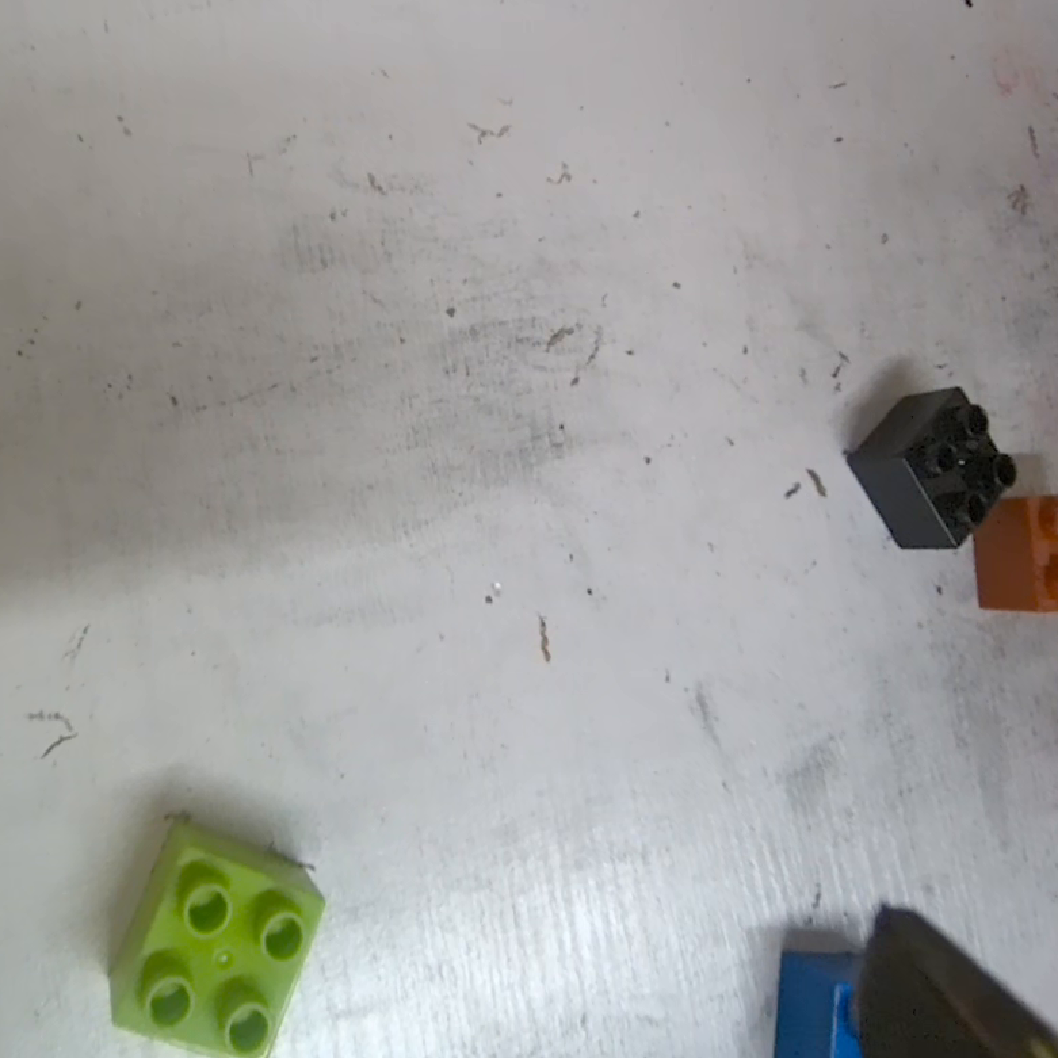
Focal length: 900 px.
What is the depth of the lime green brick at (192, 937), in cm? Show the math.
True size ≈ 3.5 cm
Opposite edges: (133, 915), (298, 979)
Size in pixels = √((298 − 133)² + (979 − 915)²) = 177 px
Distance = focal length × true size ÷ size in pixels = 900 × 3.5 ÷ 177 = 17.8 cm
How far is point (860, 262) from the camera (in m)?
0.28
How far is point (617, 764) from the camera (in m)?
0.23
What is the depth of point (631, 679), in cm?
23.3
